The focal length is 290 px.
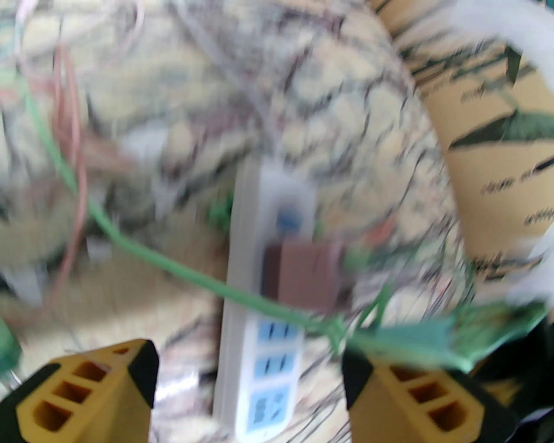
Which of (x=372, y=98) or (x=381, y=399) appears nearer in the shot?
(x=381, y=399)

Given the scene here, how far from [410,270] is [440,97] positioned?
396 millimetres

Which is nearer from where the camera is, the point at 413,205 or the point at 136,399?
the point at 136,399

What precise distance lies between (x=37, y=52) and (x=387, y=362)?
271 mm

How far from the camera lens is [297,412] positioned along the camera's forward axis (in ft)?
0.649

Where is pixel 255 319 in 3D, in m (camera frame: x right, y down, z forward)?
(0.002, 0.061, 0.160)

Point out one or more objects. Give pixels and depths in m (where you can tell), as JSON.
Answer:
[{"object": "white socket strip", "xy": [245, 357], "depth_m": 0.154}, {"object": "pink-brown plug", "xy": [302, 277], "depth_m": 0.140}, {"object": "teal plug", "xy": [416, 341]}]

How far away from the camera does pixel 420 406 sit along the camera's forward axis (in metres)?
0.045

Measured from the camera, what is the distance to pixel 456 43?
38.4cm

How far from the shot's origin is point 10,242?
12.3 centimetres

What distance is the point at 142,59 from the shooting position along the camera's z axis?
0.187 meters

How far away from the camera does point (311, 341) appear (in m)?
0.219

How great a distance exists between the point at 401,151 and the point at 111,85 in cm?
35.5

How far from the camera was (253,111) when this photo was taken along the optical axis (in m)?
0.231

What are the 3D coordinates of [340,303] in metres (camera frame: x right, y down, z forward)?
(0.043, 0.043, 0.130)

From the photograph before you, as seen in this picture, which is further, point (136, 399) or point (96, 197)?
point (96, 197)

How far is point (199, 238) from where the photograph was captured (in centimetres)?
18.8

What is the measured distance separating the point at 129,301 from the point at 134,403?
9.7 cm
